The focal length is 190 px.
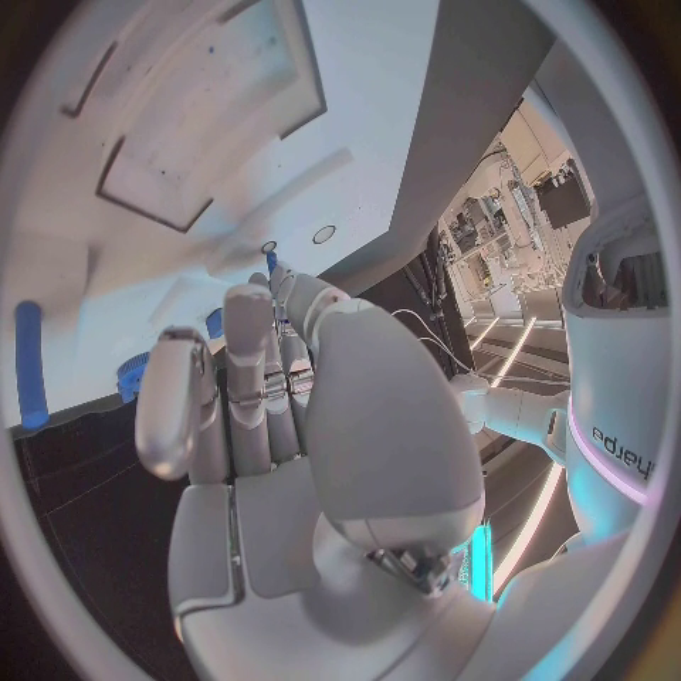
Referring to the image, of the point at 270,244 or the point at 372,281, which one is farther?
the point at 372,281

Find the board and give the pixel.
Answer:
[213,199]

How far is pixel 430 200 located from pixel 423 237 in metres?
0.21

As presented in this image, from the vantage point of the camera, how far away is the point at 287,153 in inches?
2.86

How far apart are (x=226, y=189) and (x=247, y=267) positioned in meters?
0.07

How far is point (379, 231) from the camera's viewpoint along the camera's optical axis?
234mm

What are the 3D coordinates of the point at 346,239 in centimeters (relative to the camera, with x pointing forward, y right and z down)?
(20.1, 1.5, -9.0)

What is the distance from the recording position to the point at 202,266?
0.341 ft

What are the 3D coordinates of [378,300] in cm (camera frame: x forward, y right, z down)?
(66.4, 15.8, -11.4)

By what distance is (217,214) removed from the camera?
3.14 inches

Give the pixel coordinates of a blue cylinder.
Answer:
(29, 383)

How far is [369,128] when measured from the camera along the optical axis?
0.08m

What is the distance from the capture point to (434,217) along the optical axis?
30.6 cm

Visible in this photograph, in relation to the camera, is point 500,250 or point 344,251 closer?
point 344,251

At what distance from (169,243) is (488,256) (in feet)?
13.74

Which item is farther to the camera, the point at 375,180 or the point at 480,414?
the point at 480,414

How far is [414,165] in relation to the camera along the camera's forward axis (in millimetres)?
130

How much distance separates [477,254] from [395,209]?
13.034ft

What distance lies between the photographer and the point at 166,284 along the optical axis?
9.3 cm
